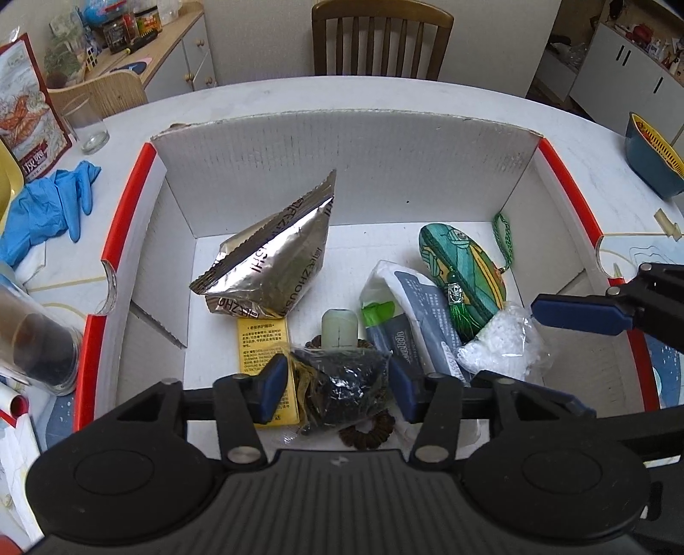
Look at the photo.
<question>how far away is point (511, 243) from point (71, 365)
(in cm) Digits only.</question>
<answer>38.5</answer>
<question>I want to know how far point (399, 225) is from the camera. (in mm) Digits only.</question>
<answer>269</answer>
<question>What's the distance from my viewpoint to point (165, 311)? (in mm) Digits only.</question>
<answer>183</answer>
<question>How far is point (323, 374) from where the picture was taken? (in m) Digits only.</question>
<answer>0.150</answer>
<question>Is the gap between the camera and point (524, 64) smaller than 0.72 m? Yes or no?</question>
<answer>no</answer>
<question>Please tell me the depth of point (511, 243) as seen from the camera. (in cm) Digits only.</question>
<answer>25.0</answer>
